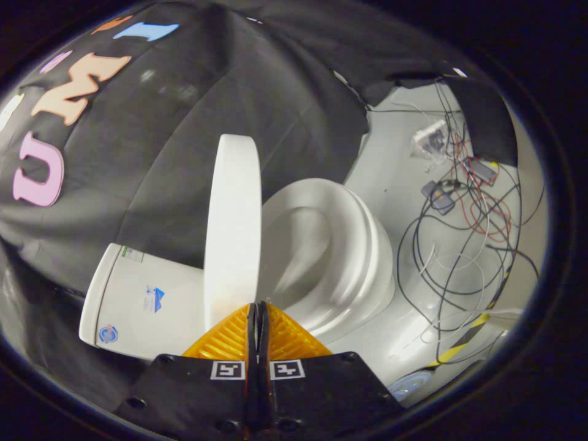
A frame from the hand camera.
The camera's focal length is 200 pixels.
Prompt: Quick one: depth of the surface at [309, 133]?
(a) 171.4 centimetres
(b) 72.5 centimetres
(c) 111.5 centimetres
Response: b

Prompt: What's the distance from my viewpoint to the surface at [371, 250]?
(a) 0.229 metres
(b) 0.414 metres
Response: a

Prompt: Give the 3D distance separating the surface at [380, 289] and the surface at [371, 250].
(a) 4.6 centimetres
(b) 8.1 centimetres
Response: b

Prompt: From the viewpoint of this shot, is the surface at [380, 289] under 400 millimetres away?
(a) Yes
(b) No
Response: a

